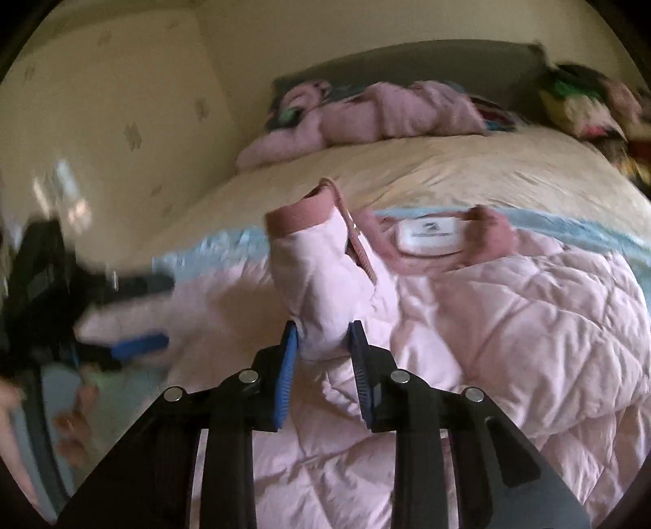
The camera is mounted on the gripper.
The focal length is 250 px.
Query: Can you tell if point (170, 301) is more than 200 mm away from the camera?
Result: yes
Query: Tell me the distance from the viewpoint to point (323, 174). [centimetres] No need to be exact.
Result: 83 cm
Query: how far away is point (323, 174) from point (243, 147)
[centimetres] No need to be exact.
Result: 212 cm
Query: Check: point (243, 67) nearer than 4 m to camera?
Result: yes
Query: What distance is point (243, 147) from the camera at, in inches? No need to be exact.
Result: 97 in
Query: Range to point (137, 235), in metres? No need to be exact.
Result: 1.59 m
